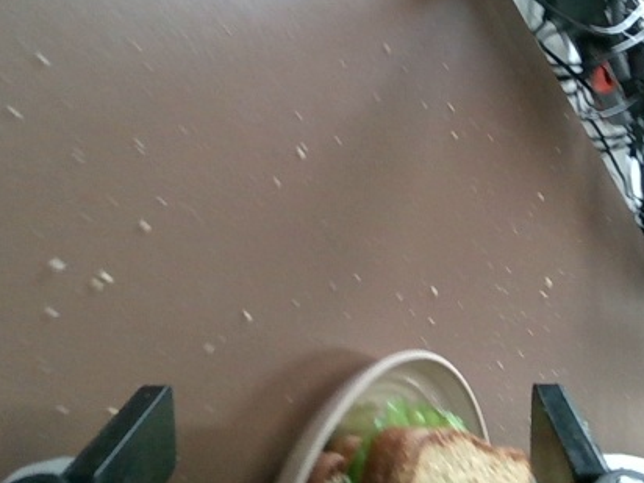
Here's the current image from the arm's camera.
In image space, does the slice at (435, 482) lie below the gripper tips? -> Yes
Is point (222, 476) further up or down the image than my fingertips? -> Down
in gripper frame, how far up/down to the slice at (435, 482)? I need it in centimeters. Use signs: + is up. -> -5.0
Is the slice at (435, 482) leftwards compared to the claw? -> No
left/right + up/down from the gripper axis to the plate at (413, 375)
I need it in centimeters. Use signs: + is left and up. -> -2.0, -5.2
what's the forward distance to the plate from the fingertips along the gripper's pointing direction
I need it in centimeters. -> 12.9
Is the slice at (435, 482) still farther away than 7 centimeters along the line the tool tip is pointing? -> No
